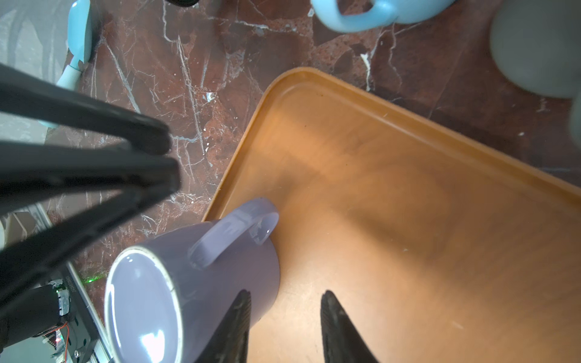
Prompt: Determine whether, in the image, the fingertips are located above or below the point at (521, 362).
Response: The fingertips appear above the point at (521, 362) in the image.

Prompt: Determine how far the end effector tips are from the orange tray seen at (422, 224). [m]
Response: About 0.100 m straight-line.

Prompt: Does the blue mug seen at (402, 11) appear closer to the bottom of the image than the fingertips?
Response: No.

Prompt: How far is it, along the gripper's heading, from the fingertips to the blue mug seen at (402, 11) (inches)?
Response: 3.6 in forward.

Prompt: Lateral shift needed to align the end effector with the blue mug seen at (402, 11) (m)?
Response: Around 0.074 m right.

